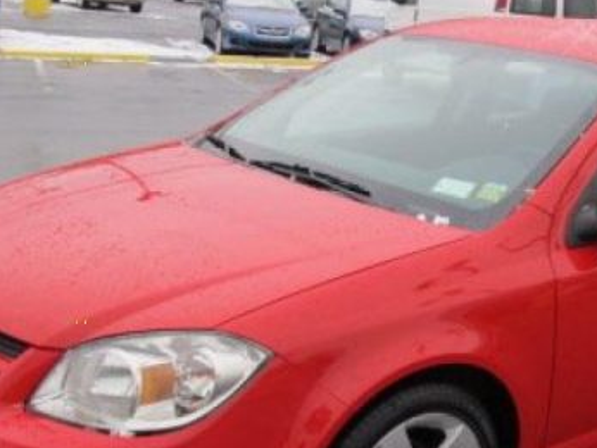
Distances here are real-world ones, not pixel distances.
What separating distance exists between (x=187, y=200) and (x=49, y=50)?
56.9ft

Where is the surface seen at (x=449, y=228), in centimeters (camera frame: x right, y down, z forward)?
(45, 1, 344)

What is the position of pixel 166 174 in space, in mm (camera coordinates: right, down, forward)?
(-447, -168, 4055)

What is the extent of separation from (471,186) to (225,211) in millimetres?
783

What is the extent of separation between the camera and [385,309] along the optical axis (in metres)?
3.09

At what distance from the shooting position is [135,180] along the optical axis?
13.2 ft

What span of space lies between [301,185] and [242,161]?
0.40 meters

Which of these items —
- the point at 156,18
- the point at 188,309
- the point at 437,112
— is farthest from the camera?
the point at 156,18

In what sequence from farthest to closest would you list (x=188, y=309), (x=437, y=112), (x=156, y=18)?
(x=156, y=18) → (x=437, y=112) → (x=188, y=309)

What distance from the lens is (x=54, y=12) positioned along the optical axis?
33.6 meters

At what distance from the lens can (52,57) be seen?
1986cm

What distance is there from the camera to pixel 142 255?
3.28 metres

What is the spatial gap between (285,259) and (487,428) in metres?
0.79

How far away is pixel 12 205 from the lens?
153 inches

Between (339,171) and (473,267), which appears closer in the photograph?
(473,267)

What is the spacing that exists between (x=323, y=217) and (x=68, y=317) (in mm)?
854

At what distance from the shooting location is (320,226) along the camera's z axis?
3.43m

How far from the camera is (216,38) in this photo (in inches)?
987

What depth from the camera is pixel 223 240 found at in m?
3.33

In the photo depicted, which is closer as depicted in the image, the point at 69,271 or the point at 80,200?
the point at 69,271

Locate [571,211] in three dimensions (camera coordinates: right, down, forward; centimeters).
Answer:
(85, -4, 356)

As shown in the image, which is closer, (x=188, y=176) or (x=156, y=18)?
(x=188, y=176)

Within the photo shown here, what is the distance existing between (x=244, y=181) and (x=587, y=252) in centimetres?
115
